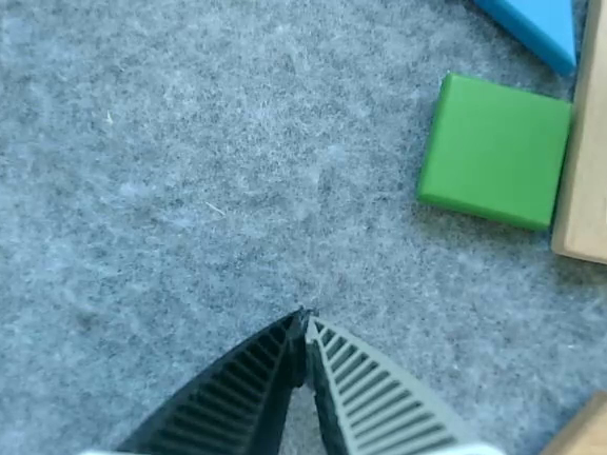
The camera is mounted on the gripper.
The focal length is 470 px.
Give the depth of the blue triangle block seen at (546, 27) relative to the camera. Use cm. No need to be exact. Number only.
13
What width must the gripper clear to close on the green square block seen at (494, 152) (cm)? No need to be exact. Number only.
3
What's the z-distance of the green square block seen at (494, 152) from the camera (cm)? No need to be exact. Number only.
13
